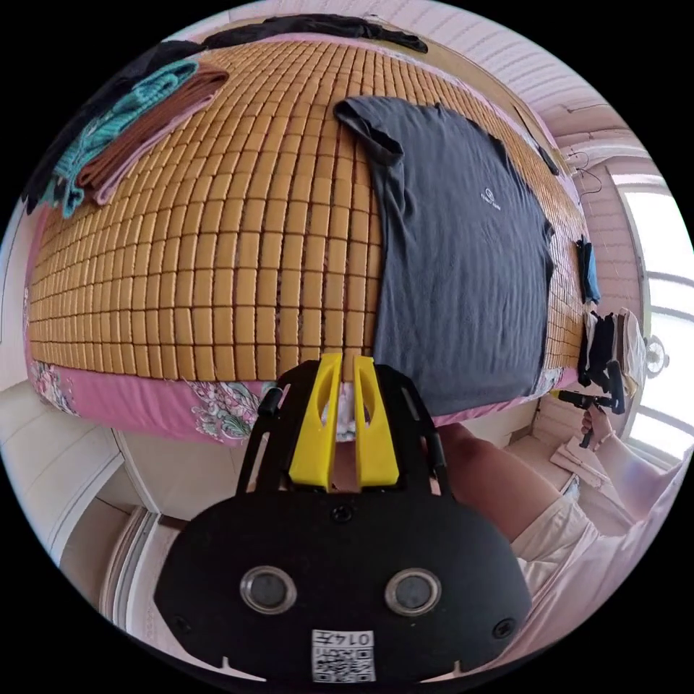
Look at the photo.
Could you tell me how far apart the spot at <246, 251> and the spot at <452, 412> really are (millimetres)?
383 mm
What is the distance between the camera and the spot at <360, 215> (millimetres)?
217 mm
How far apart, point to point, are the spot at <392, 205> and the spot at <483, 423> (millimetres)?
1484 mm
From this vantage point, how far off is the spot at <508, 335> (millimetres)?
326 mm
